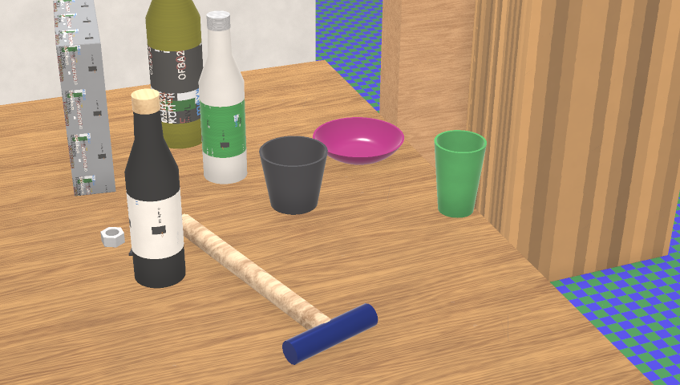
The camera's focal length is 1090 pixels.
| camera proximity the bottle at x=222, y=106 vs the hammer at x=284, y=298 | the hammer |
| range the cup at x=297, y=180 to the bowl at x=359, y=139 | 0.24 m |
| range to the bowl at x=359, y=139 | 1.59 m |
